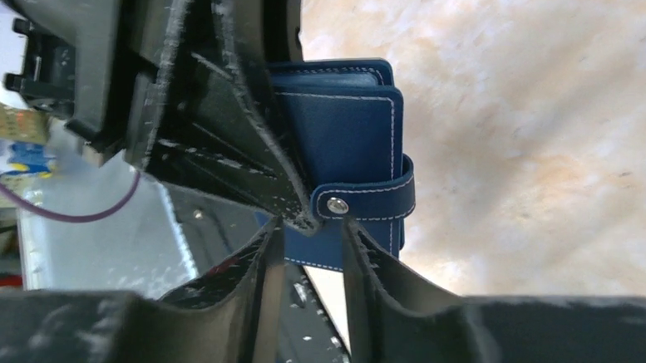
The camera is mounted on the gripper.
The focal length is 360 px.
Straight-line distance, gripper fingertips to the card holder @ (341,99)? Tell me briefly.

Roughly 2.1 in.

